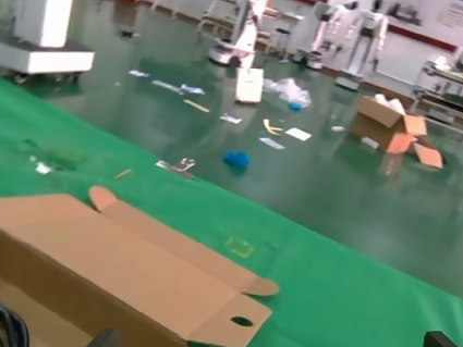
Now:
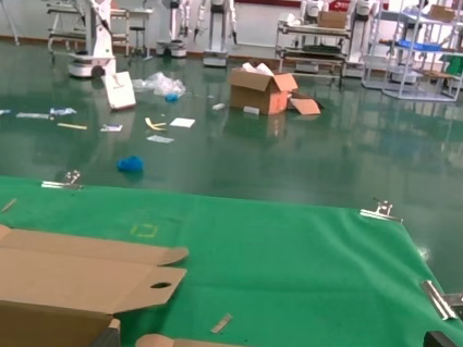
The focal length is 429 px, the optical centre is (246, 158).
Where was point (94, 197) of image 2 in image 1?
[200, 192]
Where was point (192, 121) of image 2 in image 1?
[308, 135]
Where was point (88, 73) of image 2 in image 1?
[226, 61]
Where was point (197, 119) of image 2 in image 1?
[313, 134]
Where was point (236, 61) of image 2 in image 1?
[369, 89]
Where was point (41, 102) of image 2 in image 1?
[176, 75]
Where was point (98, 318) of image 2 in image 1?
[172, 339]
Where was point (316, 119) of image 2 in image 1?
[435, 171]
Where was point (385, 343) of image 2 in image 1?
out of view
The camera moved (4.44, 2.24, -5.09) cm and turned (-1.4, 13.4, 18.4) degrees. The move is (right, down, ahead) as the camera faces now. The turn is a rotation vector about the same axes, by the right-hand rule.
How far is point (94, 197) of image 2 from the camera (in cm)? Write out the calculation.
In image 1: (200, 192)
Lens distortion: small
Corrected for the turn = (200, 192) rotated by (1.4, -13.4, -18.4) degrees = (108, 213)
Shift in y = 213 - 197 = 16 px
Pixels from centre = 213 - 158 = 55 px
Depth = (focal length * move down - pixels from centre * move ahead) / shift = (429 * 2.24 - 55 * (-5.09)) / 16 = (960.96 - (-279.95)) / 16 = 1240.91 / 16 = 77.6 cm
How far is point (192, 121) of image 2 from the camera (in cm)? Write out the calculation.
In image 1: (308, 135)
Lens distortion: small
Corrected for the turn = (308, 135) rotated by (1.4, -13.4, -18.4) degrees = (197, 122)
Shift in x = 197 - 192 = 5 px, too small to triangulate
Estimated depth ~ 395.5 cm
